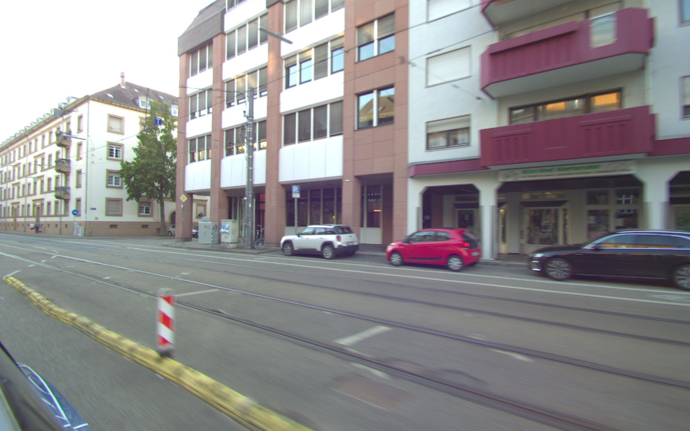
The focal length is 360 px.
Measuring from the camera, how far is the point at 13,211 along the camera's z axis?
61.2 metres

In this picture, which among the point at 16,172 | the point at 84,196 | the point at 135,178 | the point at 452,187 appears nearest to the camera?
the point at 452,187

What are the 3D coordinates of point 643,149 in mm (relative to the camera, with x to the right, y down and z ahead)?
(8452, -1811, 10403)

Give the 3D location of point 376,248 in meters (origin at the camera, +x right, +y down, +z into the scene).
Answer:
(1.86, 1.92, 21.60)

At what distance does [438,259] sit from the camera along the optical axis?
1276 cm

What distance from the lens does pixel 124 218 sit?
42.6m

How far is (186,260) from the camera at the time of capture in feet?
49.9

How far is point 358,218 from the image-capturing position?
18.4 m

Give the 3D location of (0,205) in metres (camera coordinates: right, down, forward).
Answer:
(-66.26, -1.92, 68.60)

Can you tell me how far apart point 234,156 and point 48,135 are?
4277 centimetres

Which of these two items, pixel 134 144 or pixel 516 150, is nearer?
pixel 516 150

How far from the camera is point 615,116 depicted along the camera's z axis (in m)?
10.6

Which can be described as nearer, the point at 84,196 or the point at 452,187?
the point at 452,187

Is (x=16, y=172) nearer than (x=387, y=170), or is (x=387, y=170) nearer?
(x=387, y=170)

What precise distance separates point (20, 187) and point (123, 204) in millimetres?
31683

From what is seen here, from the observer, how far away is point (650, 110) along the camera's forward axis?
10.2 meters

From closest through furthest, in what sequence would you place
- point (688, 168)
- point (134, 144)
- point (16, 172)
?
point (688, 168) < point (134, 144) < point (16, 172)

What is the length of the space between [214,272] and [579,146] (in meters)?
11.9

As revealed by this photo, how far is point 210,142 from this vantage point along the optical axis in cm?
2661

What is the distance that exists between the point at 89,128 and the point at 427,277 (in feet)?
144

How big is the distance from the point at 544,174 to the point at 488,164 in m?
1.99

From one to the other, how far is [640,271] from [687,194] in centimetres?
688

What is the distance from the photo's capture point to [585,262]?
10163 millimetres
